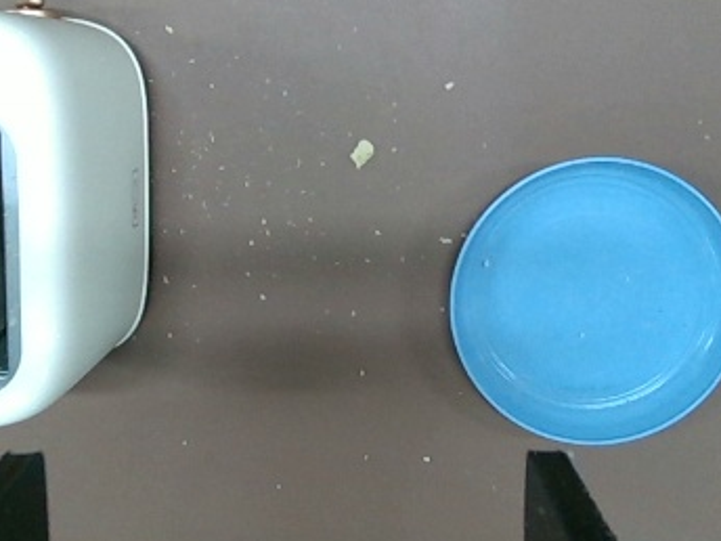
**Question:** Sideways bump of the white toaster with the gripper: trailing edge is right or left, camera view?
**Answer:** right

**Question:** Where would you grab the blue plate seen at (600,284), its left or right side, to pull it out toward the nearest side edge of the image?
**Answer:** right

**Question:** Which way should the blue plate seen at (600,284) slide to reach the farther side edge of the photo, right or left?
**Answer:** left

